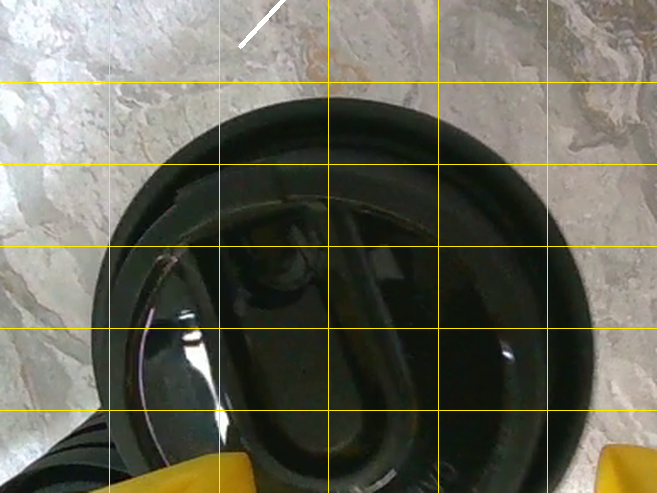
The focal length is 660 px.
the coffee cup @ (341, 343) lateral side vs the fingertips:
Left.
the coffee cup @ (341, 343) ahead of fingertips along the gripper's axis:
1.4 centimeters.
